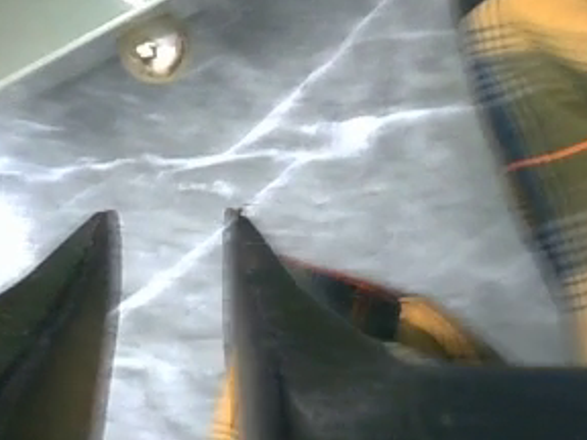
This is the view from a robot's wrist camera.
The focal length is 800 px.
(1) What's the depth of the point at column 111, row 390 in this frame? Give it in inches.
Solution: 12.8 inches
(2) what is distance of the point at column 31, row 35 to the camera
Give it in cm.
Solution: 28.7 centimeters
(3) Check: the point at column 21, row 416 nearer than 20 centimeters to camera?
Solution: yep
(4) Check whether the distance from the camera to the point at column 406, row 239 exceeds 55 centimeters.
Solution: nope
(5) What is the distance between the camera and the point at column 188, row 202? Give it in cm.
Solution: 31.3 centimeters
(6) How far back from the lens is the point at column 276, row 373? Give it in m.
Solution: 0.081 meters
